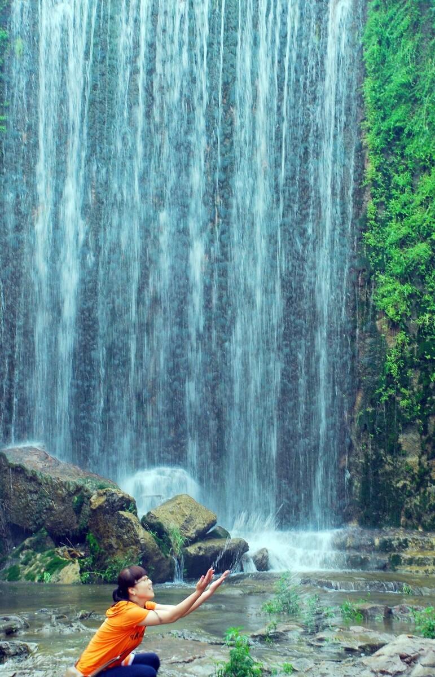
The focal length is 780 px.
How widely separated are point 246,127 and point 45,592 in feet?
33.2

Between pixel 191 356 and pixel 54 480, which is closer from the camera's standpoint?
pixel 54 480

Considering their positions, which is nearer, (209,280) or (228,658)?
(228,658)

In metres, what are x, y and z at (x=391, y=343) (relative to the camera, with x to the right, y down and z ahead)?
(3.01, 0.09, 13.52)

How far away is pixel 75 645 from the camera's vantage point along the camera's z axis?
6363 millimetres

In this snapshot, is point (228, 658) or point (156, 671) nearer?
point (156, 671)

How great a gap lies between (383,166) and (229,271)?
142 inches

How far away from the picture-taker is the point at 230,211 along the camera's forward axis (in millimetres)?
15883

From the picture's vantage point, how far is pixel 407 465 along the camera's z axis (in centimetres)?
1302

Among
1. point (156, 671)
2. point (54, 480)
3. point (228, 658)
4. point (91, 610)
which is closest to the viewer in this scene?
point (156, 671)

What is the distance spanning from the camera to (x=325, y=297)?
14688 millimetres

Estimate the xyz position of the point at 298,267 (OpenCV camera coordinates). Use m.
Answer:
(1.56, -1.38, 15.19)

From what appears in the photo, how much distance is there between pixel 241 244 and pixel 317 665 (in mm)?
10981

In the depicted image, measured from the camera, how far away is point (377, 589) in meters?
9.88

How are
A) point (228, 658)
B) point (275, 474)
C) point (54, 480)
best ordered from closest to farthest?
point (228, 658) → point (54, 480) → point (275, 474)

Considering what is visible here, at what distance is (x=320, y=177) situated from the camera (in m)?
15.2

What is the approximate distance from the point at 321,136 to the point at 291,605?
10074mm

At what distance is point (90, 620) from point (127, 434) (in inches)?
307

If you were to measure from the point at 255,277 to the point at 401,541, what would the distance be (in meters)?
5.89

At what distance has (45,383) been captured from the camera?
51.8ft

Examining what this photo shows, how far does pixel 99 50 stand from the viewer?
55.7 feet

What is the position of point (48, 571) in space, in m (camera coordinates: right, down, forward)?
(-2.39, 3.29, 11.07)

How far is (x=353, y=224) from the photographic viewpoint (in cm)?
1459
